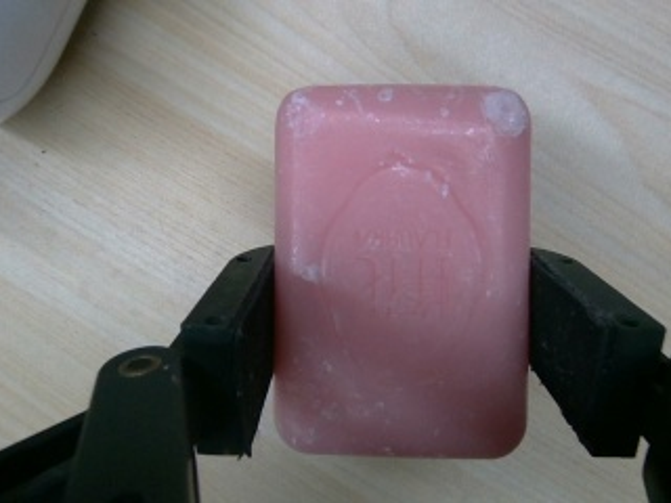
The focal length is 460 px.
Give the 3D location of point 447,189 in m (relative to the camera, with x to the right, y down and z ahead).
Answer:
(0.021, -0.011, 0.084)

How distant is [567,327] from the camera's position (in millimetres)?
77

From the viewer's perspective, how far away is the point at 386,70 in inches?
5.67

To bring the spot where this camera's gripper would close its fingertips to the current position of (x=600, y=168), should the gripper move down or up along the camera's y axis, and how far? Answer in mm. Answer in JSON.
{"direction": "up", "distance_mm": 32}

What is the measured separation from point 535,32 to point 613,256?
74 mm

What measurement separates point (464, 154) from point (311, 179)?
0.029 meters

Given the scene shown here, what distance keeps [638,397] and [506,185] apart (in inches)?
1.62

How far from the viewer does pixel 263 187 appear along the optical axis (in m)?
0.151

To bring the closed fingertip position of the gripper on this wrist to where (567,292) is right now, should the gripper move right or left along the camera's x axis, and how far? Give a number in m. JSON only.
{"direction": "right", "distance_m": 0.025}

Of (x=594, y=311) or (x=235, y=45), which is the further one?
(x=235, y=45)

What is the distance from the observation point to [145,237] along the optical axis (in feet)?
0.517

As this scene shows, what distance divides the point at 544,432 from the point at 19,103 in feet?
0.616

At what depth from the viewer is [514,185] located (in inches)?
3.30

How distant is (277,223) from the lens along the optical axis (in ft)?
0.298

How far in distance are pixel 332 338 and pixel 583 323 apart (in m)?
0.044

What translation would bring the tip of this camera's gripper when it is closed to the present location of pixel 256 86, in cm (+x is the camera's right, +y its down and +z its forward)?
(-4.0, -6.0, 3.8)

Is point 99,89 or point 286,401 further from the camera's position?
point 99,89

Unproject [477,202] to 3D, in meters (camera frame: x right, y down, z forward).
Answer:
(0.026, -0.009, 0.083)

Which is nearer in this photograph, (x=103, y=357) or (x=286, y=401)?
(x=286, y=401)

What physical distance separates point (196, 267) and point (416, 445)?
98 mm

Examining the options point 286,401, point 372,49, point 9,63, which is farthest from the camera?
point 372,49

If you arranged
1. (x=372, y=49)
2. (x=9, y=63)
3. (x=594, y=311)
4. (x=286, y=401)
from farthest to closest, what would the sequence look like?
1. (x=372, y=49)
2. (x=9, y=63)
3. (x=286, y=401)
4. (x=594, y=311)

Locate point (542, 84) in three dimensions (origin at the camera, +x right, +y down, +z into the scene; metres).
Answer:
(0.064, -0.052, 0.138)

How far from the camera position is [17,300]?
0.165m

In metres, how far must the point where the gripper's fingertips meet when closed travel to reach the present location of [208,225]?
0.073

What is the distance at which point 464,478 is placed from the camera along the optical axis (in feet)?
0.487

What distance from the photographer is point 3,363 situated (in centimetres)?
16.7
